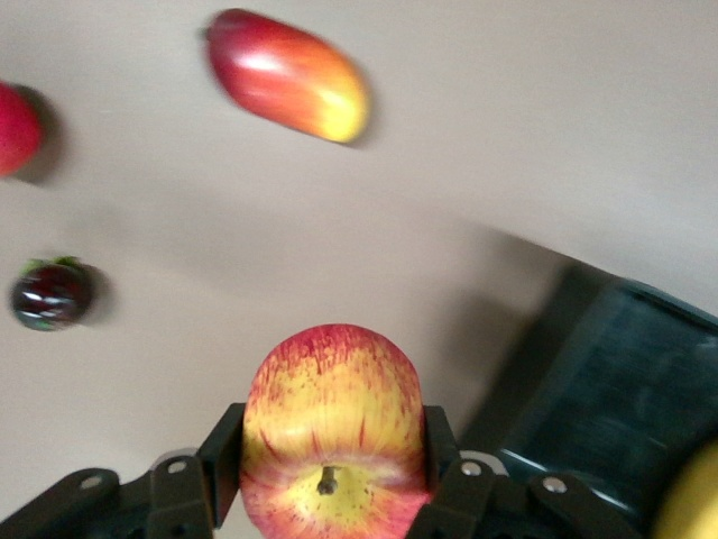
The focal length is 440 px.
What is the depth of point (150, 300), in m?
0.398
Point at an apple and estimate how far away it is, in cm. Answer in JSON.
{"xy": [333, 403], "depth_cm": 13.3}
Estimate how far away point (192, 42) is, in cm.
33.3
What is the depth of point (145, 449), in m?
0.445
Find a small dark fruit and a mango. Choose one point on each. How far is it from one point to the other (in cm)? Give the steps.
Small dark fruit: at (51, 295), depth ≈ 36.1 cm
Mango: at (291, 75), depth ≈ 28.2 cm
Difference in the image plane ≈ 26.0 cm
Depth difference = 36.1 - 28.2 = 7.9 cm
Straight-line distance = sqrt(difference in the image plane^2 + depth difference^2) = sqrt(26.0^2 + 7.9^2) = 27.2 cm
